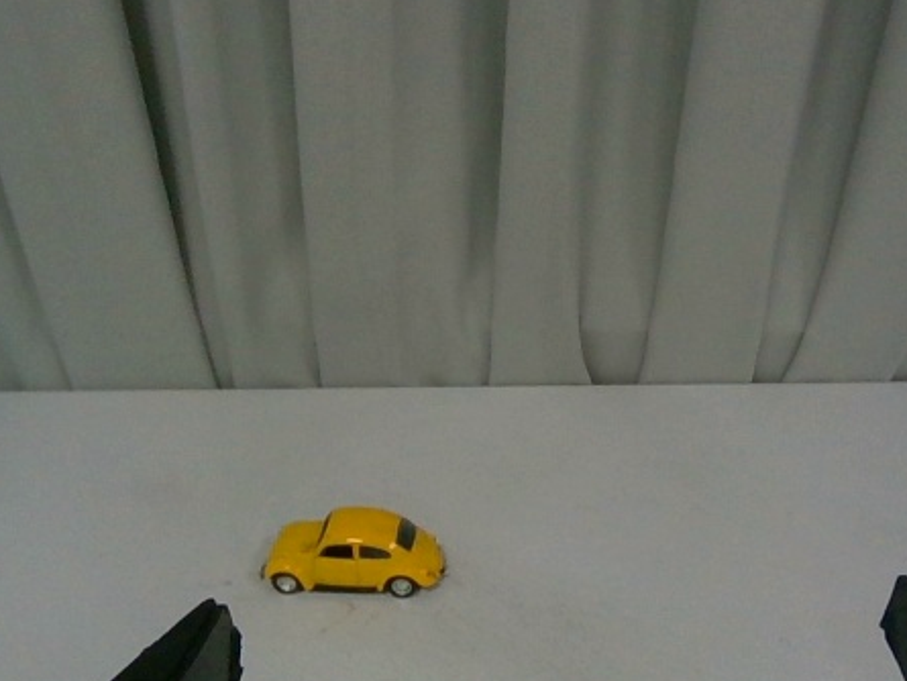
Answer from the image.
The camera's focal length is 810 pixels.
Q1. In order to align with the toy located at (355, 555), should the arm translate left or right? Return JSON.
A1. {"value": "left"}

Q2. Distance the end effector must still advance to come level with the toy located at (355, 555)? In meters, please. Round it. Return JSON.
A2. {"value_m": 0.29}

